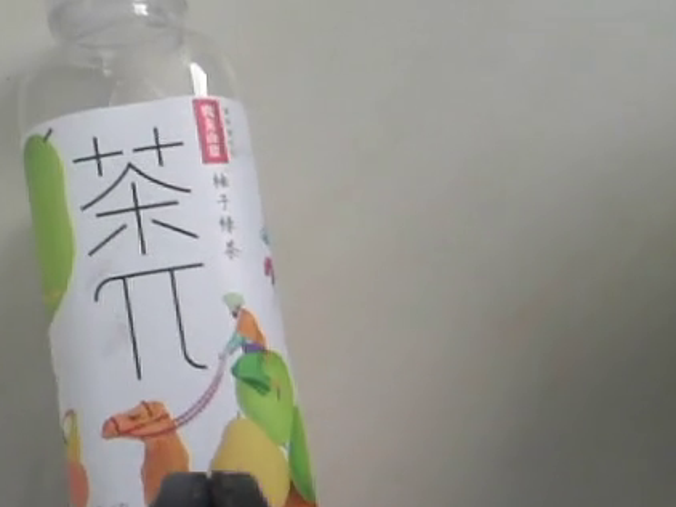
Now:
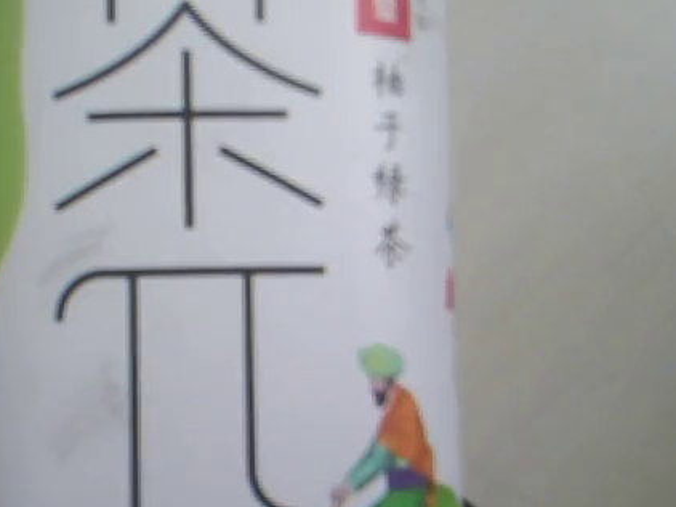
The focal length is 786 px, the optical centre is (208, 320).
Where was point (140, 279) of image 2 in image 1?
[127, 279]
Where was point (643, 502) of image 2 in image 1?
[443, 400]
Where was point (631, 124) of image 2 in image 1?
[422, 178]
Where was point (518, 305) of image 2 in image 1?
[362, 289]
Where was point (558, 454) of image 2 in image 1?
[391, 375]
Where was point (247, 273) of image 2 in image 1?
[171, 270]
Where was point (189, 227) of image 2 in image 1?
[144, 254]
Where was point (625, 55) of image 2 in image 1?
[416, 138]
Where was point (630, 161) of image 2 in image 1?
[423, 200]
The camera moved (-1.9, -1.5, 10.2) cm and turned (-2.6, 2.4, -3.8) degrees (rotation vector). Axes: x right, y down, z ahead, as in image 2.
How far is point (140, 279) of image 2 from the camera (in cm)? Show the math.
Same point in image 1: (127, 279)
Lens distortion: small
With the camera's turn undone = (127, 279) rotated by (2.6, -2.4, 3.8) degrees = (97, 236)
Disparity in x = 97 − 140 = -43 px
Pixels from centre = 97 − 208 = -111 px
Depth = (focal length × move right − pixels from centre × move ahead) ÷ disparity = (786 × (-1.9) − (-111) × 10.2) ÷ (-43) = (-1493.4 − (-1132.2)) ÷ (-43) = -361.2 ÷ (-43) = 8.4 cm
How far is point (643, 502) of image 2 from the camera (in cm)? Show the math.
Same point in image 1: (443, 400)
Lens distortion: small
With the camera's turn undone = (443, 400) rotated by (2.6, -2.4, 3.8) degrees = (402, 377)
Disparity in x = 402 − 643 = -241 px
Pixels from centre = 402 − 208 = 194 px
Depth = (focal length × move right − pixels from centre × move ahead) ÷ disparity = (786 × (-1.9) − 194 × 10.2) ÷ (-241) = (-1493.4 − 1978.8) ÷ (-241) = -3472.2 ÷ (-241) = 14.4 cm
